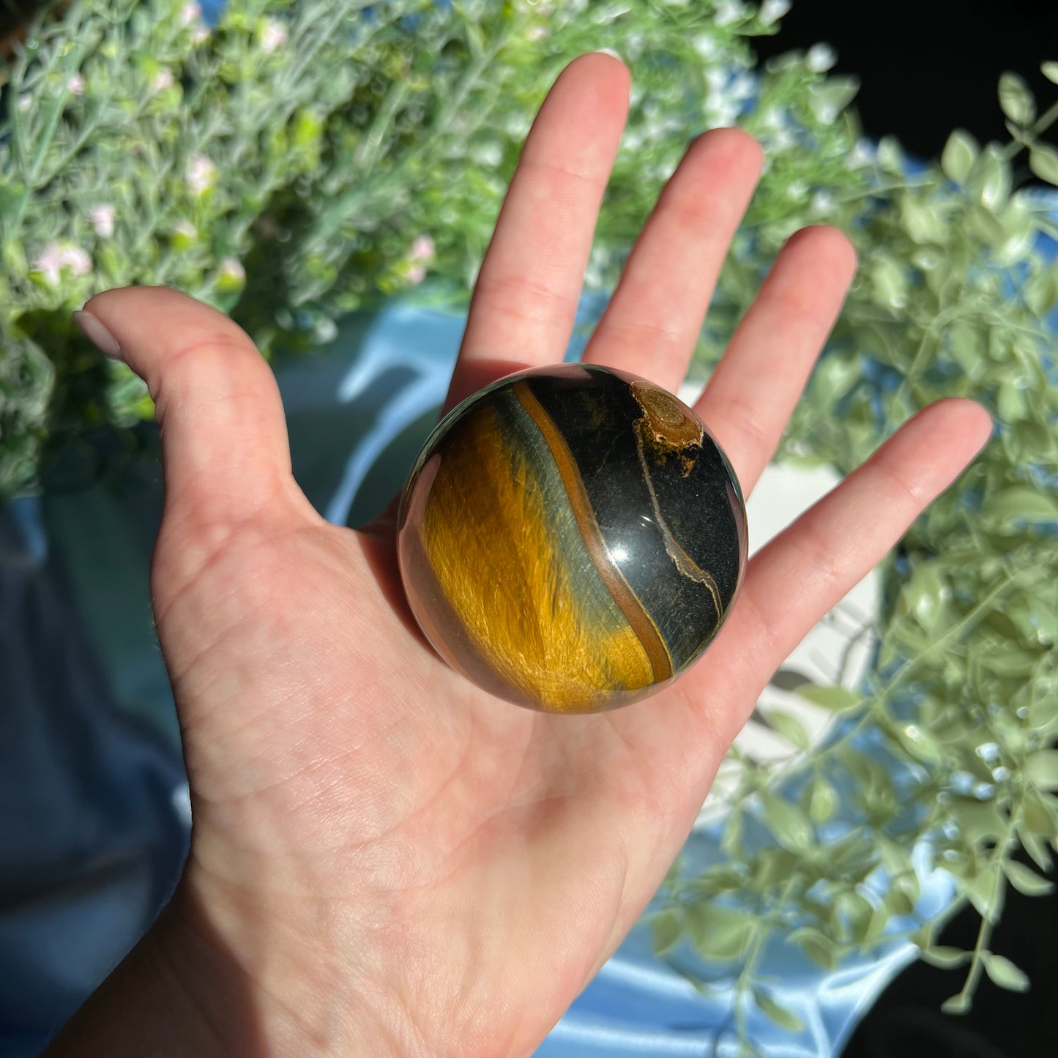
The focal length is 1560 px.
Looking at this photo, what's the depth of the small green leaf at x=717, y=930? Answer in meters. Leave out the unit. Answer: 0.313
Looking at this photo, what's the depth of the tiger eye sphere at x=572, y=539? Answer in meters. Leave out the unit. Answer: 0.258
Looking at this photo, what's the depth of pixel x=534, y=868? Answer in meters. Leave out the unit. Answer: 0.282
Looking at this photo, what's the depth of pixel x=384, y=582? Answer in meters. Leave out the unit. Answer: 0.295
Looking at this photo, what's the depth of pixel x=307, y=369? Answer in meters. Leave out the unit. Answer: 0.388
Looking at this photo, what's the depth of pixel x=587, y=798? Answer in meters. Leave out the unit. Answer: 0.292
